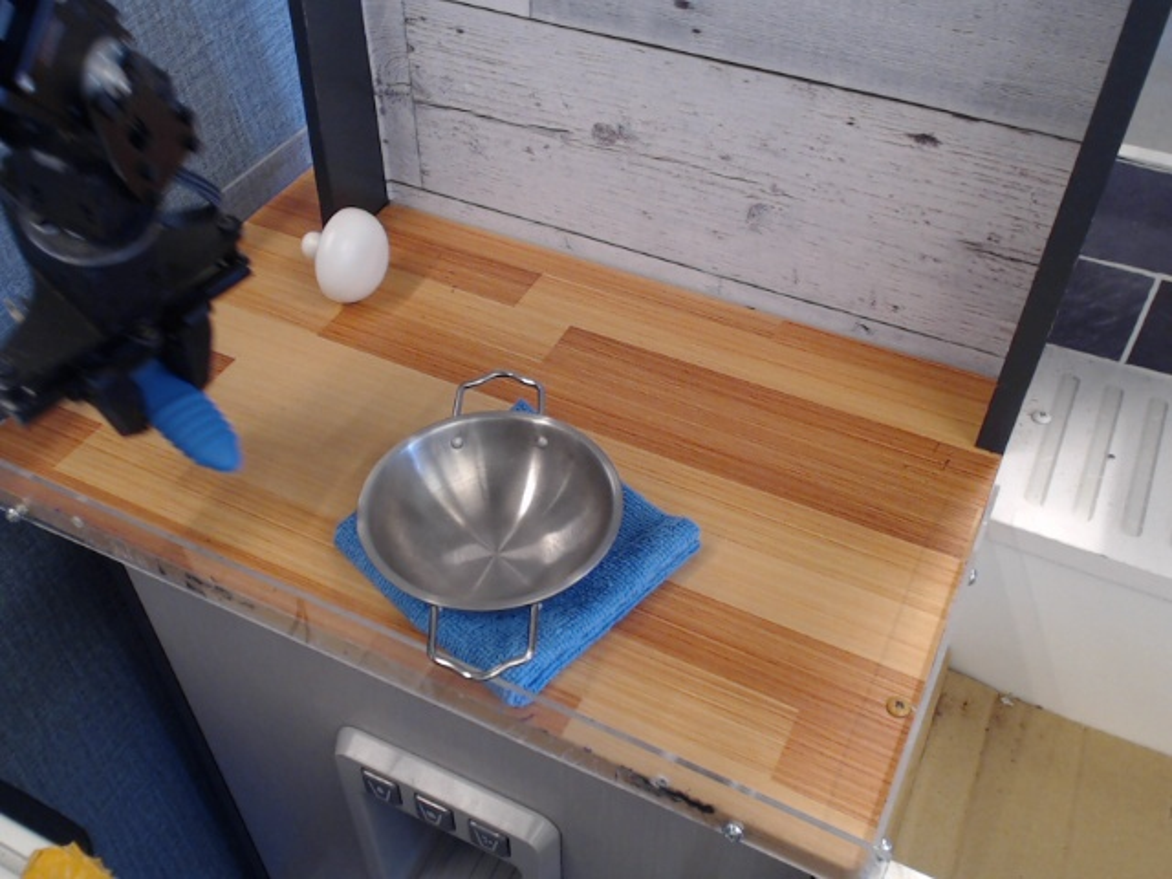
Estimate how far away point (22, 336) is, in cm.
37.5
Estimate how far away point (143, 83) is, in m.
0.311
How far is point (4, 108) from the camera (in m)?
0.321
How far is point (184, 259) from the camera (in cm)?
40.0
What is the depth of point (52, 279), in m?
0.380
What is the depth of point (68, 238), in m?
0.343
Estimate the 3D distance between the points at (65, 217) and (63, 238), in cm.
0.8
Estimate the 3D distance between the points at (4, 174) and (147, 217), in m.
0.048
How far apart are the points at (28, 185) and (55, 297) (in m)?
0.062
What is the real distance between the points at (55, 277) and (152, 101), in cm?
8.9
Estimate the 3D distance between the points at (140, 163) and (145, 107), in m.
0.017
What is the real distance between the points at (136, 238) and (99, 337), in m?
0.049
